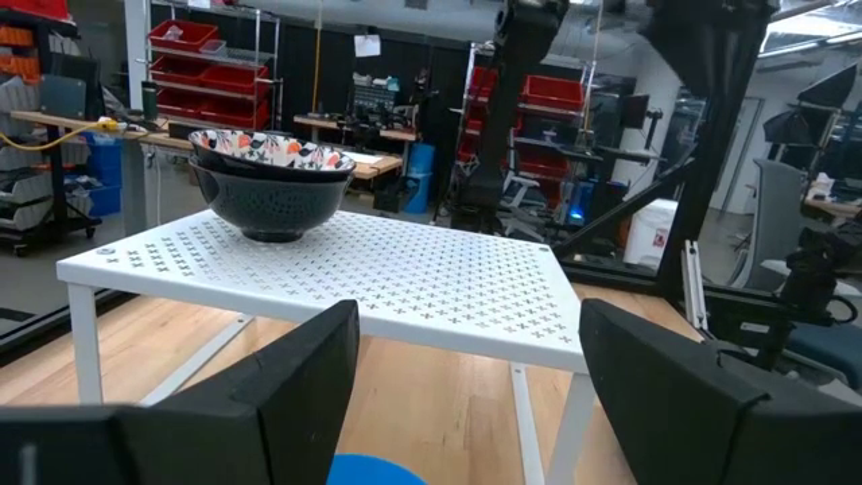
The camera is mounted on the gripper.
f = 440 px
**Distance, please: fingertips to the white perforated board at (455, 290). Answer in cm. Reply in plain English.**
From the end effector fingertips to the white perforated board at (455, 290) it is 18.2 cm.

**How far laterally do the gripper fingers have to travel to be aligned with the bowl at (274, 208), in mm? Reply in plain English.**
Measured left/right from the fingertips, the bowl at (274, 208) sits 121 mm left.

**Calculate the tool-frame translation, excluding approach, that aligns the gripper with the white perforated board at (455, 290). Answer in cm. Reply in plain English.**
To center the white perforated board at (455, 290) on the tool axis, the gripper moves 0.3 cm right and 7.1 cm down.

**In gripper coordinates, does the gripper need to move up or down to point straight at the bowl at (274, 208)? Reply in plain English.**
To aim directly at the bowl at (274, 208), the end effector must shift, in its own frame, down.

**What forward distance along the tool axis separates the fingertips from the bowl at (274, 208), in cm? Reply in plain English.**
The along-axis distance from the fingertips to the bowl at (274, 208) works out to 19.3 cm.

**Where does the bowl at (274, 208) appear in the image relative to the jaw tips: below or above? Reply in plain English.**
The bowl at (274, 208) appears above the jaw tips in the image.

